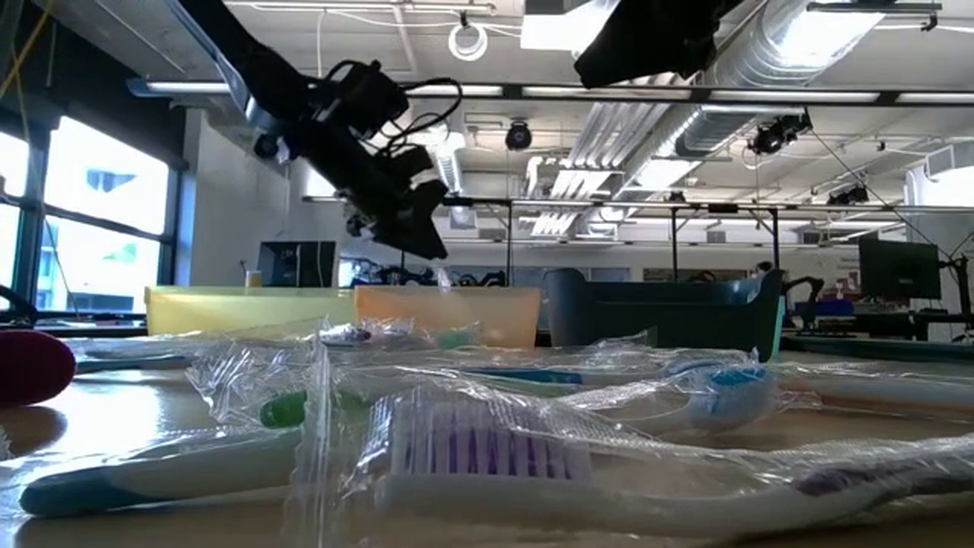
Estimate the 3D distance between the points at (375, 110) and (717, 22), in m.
0.35
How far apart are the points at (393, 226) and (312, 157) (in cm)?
13.1
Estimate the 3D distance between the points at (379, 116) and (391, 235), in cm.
14.2
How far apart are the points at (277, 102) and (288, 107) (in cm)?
1.3
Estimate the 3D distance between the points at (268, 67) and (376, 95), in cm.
11.2
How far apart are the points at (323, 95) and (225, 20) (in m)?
0.11
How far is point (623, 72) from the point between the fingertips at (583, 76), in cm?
3.3
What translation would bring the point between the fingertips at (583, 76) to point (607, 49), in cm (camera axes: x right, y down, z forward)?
1.2, -0.8, -3.1
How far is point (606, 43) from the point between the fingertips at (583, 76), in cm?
3.5
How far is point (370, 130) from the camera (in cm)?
56.6
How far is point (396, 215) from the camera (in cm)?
53.4
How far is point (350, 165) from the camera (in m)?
0.54
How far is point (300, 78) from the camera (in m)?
0.50
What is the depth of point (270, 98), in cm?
48.8
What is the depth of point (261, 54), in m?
0.49
